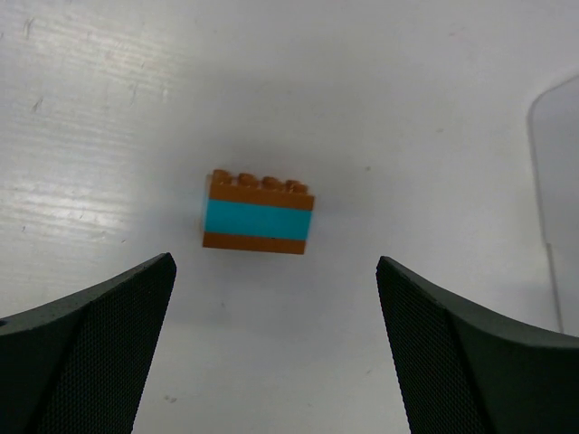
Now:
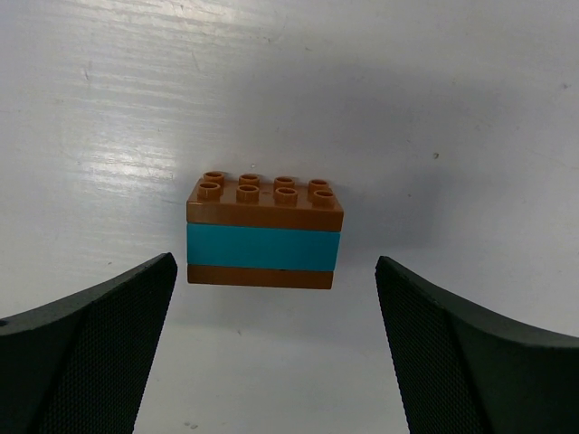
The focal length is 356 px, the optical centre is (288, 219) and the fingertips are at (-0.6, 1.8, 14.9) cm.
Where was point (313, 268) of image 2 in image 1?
[293, 237]
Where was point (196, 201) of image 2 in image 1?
[218, 184]
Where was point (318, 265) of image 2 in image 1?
[296, 235]
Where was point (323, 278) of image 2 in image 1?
[299, 245]
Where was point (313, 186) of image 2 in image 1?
[290, 182]
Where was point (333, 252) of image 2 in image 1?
[306, 226]
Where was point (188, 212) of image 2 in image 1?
[211, 191]
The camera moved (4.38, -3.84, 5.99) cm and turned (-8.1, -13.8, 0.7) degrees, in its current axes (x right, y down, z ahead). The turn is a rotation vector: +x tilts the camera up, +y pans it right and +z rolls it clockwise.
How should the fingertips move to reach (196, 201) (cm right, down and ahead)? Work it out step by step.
Match in image 1: (218, 184)
Lens distortion: small
Corrected for the turn = (218, 184) rotated by (8.1, 13.8, -0.7) degrees = (303, 133)
Parallax in x = 303 - 196 = 107 px
Pixels from centre = 303 - 288 = 15 px
Depth = (focal length * move right - pixels from centre * move ahead) / parallax = (356 * 4.38 - 15 * 5.99) / 107 = (1559.28 - 89.85) / 107 = 1469.43 / 107 = 13.7 cm
Right of the camera = (x - centre x) * depth / focal length = (196 - 288) * 13.7 / 356 = -3.5 cm
Down from the camera = (y - centre y) * depth / focal length = (201 - 219) * 13.7 / 356 = -0.7 cm
From the fingertips = (right, down, depth) - fingertips = (-3.5, -0.7, 13.7) - (-0.6, 1.8, 14.9) = (-2.9, -2.5, -1.2) cm
If I closed now, would that point be between the fingertips? no
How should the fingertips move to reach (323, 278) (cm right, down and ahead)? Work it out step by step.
Match in image 1: (299, 245)
Lens distortion: small
Corrected for the turn = (299, 245) rotated by (8.1, 13.8, -0.7) degrees = (387, 194)
Parallax in y = 194 - 278 = -84 px
Pixels from centre = 194 - 219 = -25 px
Depth = (focal length * move down - pixels from centre * move ahead) / parallax = (356 * (-3.84) - (-25) * 5.99) / (-84) = (-1367.04 - (-149.75)) / (-84) = -1217.29 / (-84) = 14.5 cm
Right of the camera = (x - centre x) * depth / focal length = (323 - 288) * 14.5 / 356 = 1.4 cm
Down from the camera = (y - centre y) * depth / focal length = (278 - 219) * 14.5 / 356 = 2.4 cm
From the fingertips = (right, down, depth) - fingertips = (1.4, 2.4, 14.5) - (-0.6, 1.8, 14.9) = (2.0, 0.6, -0.4) cm
If I closed now, would that point be between the fingertips? maybe
